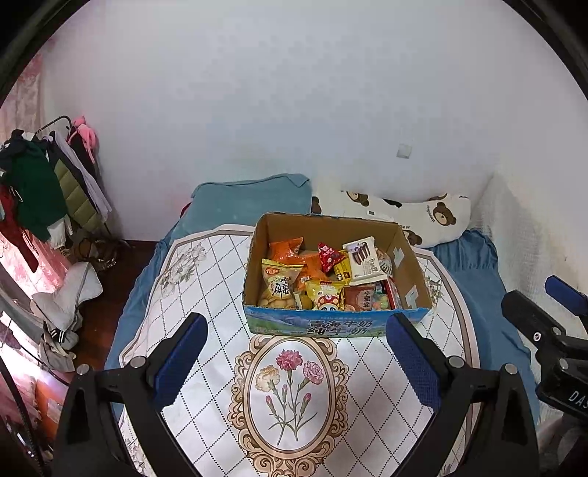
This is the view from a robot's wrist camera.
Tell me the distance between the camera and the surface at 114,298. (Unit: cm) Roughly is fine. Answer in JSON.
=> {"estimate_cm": 128}
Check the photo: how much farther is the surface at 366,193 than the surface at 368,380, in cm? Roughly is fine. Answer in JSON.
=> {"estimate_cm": 91}
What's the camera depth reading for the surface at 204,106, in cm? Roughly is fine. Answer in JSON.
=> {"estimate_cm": 94}
